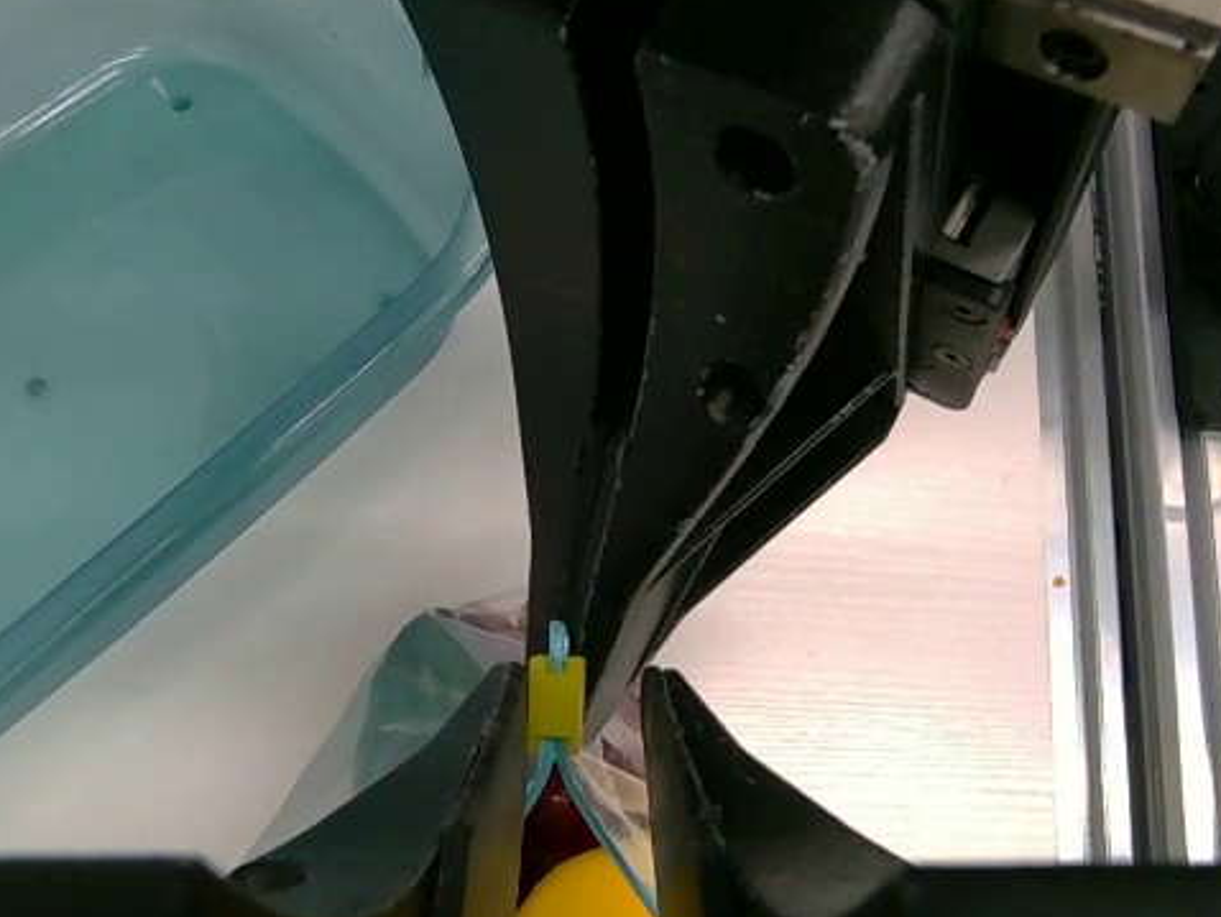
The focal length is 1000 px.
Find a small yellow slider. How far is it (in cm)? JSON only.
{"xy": [558, 701], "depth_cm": 14.8}
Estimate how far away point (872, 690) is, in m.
0.35
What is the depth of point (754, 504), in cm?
16.9
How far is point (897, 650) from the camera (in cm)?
35.3
